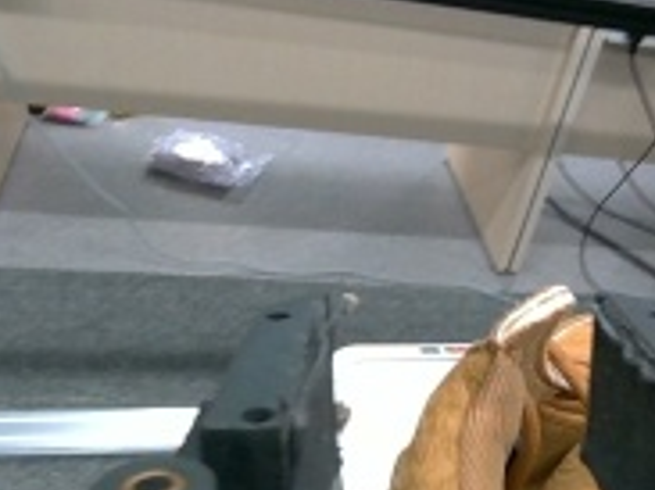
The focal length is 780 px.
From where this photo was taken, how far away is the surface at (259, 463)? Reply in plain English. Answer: The z-distance from the camera to the surface at (259, 463) is 7.5 cm.
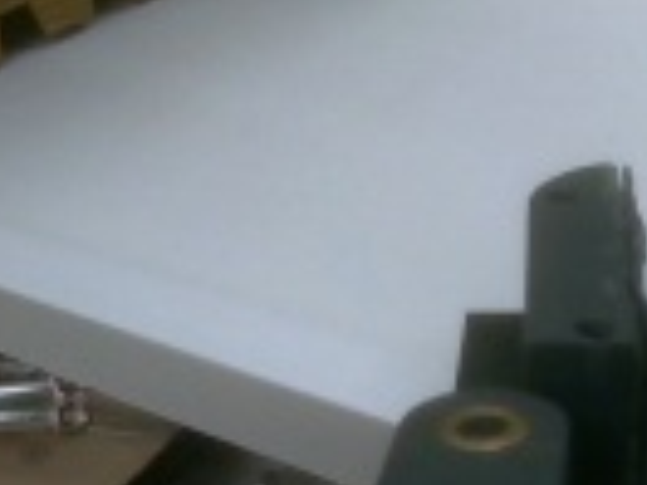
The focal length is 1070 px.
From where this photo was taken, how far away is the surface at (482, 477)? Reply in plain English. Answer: The z-distance from the camera to the surface at (482, 477) is 6.4 cm.
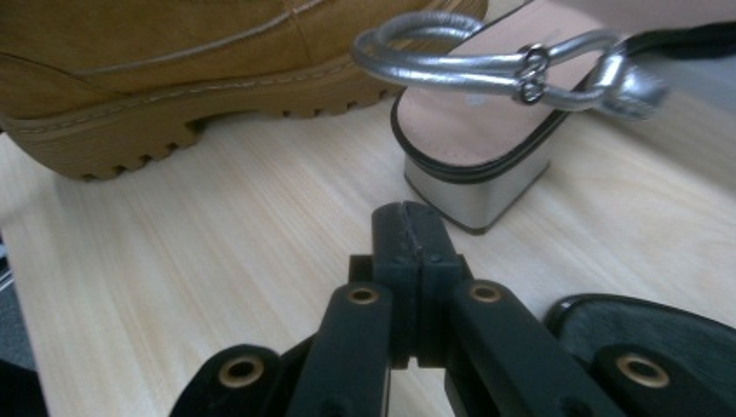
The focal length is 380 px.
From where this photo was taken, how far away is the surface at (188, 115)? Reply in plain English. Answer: The z-distance from the camera to the surface at (188, 115) is 21.0 cm.
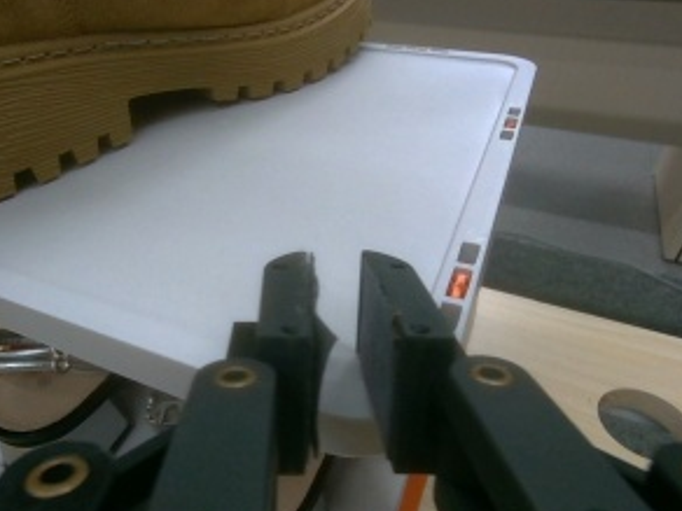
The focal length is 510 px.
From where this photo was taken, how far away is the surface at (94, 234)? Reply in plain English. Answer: The z-distance from the camera to the surface at (94, 234) is 14.6 cm.
